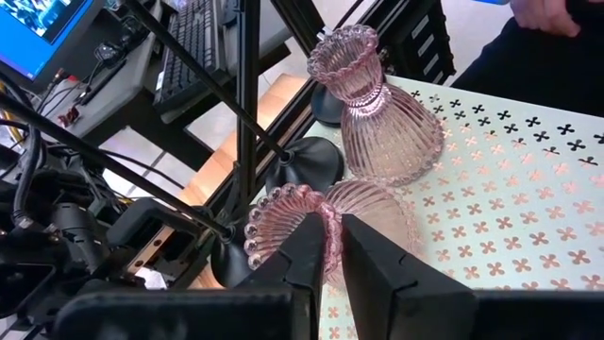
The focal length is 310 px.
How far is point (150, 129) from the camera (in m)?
0.655
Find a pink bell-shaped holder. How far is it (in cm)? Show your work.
Position in the image: (391, 128)
Edges: (321, 41), (417, 177)
Apparent size = sqrt((417 - 321)**2 + (177 - 41)**2) = 166 px
True size ~ 10.3 cm
Depth = focal length * true size / apparent size = 310 * 10.3 / 166 = 19.2 cm
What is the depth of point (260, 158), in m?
0.459
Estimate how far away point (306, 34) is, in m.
0.391
